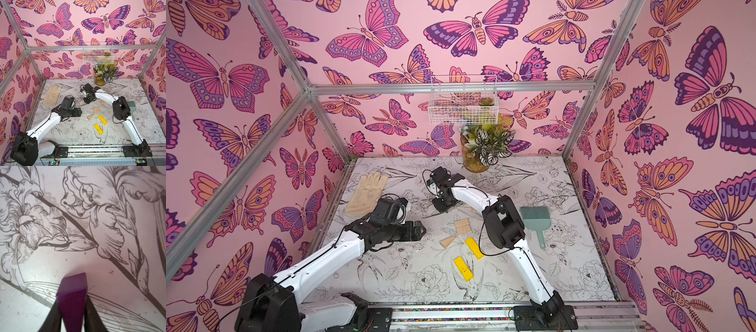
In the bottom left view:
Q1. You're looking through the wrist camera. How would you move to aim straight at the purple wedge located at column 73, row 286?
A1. 0.0 cm to the left / 2.6 cm up

